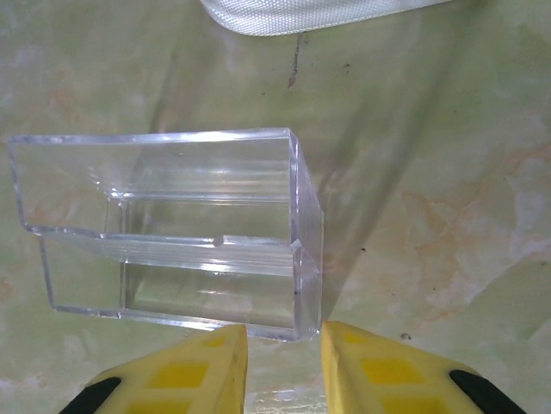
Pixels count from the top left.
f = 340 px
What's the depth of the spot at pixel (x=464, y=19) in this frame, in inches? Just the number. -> 5.4
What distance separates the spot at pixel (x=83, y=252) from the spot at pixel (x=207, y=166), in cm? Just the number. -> 8.8
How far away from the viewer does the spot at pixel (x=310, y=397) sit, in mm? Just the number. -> 157
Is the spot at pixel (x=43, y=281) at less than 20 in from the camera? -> yep
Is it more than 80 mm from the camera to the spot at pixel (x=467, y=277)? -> yep
